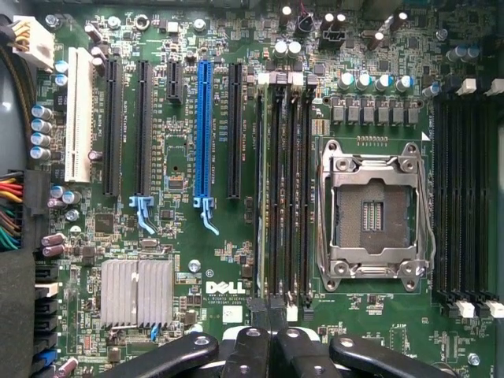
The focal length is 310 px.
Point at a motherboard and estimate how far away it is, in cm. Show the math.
Pixel: (239, 157)
Endpoints: (50, 189), (495, 189)
Apparent size = 495 − 50 = 445 px
True size ≈ 30.8 cm
Depth = focal length × true size / apparent size = 310 × 30.8 / 445 = 21.5 cm
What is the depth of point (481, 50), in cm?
22.2
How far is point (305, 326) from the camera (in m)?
0.214
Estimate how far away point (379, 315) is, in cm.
21.6
